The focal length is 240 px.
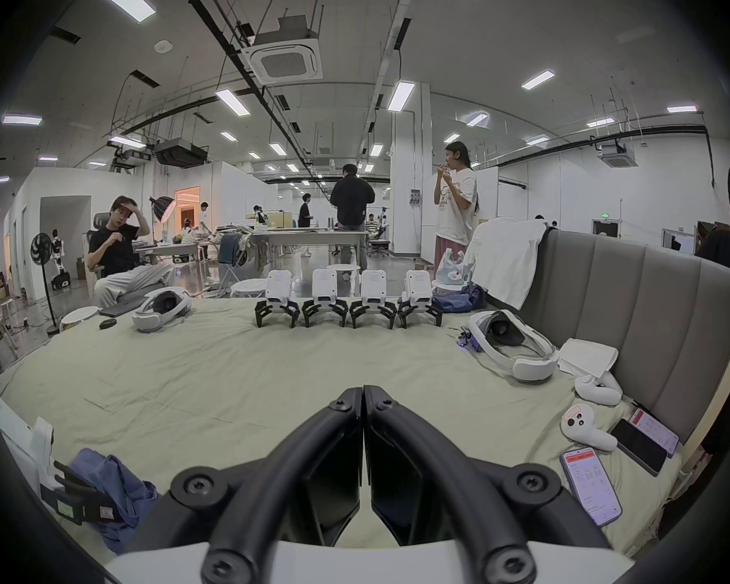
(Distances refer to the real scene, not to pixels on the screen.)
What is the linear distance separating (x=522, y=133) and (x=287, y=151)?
27.193 feet

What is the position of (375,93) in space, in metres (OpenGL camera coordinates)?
(0.230, 4.668, -4.212)

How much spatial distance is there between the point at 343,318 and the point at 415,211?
5.630 metres

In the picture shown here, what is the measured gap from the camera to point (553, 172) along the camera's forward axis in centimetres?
510.4

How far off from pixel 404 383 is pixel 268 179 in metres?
8.610

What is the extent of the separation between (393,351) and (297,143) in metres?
8.677

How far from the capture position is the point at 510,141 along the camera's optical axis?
5931 millimetres

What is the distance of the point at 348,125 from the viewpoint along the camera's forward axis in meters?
6.390

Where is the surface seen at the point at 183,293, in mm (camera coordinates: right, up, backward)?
(-810, -12, -848)

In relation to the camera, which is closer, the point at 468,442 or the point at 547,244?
the point at 468,442

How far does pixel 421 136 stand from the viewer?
5.313 meters

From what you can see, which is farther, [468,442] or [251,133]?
[251,133]

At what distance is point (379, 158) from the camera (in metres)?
6.916

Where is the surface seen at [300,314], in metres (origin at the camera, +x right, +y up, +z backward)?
(-0.235, -0.082, -0.837)

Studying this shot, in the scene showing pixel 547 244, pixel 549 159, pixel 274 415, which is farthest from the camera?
pixel 549 159

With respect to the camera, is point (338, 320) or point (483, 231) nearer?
point (338, 320)

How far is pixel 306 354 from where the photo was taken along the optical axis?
0.597 meters

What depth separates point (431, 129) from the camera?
5.255 meters

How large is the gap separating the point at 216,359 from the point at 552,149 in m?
8.638

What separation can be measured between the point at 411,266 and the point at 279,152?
5.982 m

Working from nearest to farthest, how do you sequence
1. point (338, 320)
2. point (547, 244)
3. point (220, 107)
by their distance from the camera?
point (547, 244) < point (338, 320) < point (220, 107)

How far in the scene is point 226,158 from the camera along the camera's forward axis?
6.242 m

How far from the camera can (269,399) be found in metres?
0.414
